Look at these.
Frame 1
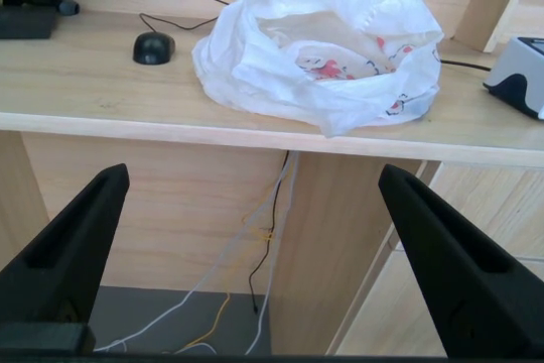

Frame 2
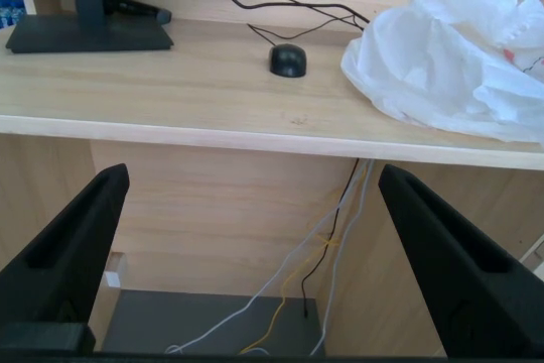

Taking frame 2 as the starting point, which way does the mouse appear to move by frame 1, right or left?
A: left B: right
A
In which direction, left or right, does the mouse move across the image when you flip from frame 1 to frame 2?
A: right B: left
A
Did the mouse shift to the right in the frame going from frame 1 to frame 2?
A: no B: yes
B
